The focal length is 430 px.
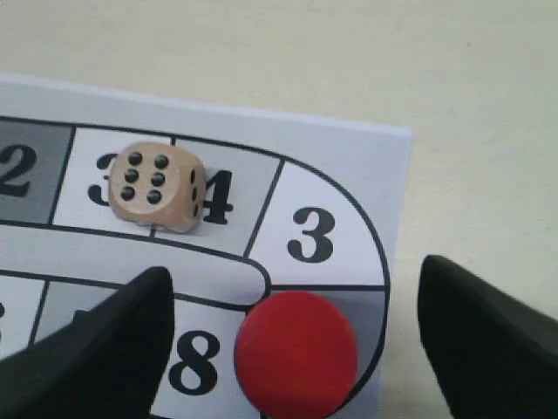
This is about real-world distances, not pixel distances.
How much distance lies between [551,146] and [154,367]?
172 mm

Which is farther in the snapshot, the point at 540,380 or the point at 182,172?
the point at 182,172

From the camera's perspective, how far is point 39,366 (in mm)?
70

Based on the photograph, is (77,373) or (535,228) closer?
(77,373)

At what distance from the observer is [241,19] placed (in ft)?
0.66

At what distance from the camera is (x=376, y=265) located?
0.17 metres

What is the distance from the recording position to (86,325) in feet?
0.28

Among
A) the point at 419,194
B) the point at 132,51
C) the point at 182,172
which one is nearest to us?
the point at 182,172

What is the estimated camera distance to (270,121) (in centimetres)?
19.0

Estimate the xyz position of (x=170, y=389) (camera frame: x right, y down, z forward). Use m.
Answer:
(-0.042, 0.077, 0.170)

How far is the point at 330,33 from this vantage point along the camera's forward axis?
0.643 ft

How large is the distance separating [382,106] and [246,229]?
7.9 centimetres

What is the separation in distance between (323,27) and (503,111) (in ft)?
0.28

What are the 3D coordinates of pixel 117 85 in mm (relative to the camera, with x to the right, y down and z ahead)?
(-74, -49, 199)

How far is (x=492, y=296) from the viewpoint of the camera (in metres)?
0.09

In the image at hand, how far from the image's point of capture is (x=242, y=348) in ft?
0.39

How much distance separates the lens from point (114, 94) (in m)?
0.20

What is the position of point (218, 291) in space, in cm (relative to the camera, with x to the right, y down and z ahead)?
(-2.5, 4.0, 17.7)

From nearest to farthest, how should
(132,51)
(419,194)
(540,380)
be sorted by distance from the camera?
(540,380) < (419,194) < (132,51)

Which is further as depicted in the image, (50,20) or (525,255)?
(50,20)

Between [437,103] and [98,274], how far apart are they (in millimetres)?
161

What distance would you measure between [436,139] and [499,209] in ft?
0.12
